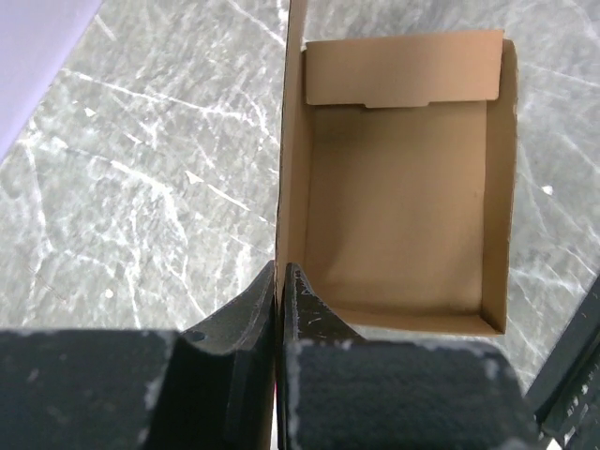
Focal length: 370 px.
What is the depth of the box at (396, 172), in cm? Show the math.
True size ≈ 27.2 cm
Opposite edges: (387, 326), (405, 36)
Size in pixels = √((405 − 387)² + (326 − 36)²) = 291 px
Distance = focal length × true size / size in pixels = 370 × 27.2 / 291 = 34.6 cm
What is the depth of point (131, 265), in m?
0.45
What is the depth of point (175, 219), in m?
0.45
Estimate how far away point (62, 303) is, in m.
0.46
